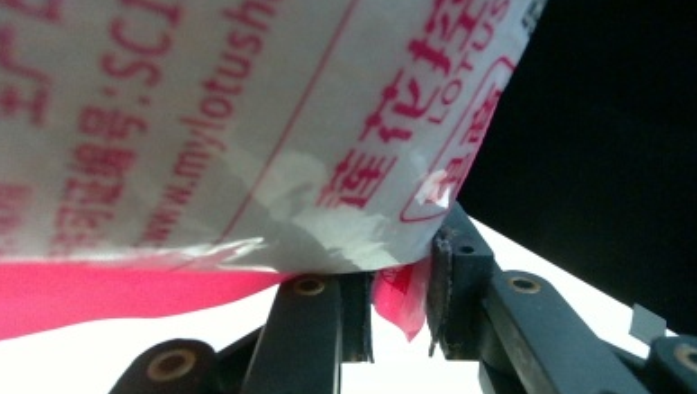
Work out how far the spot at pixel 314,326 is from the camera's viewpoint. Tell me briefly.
Around 6.3 cm.
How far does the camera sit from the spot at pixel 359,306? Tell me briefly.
Maybe 8.2 cm.
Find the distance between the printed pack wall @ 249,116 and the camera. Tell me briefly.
About 4.9 cm.
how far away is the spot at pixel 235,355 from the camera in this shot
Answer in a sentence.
It's 6.5 cm away.
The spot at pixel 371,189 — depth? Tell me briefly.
Approximately 6.4 cm.
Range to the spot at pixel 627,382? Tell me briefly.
Estimated at 4.9 cm.
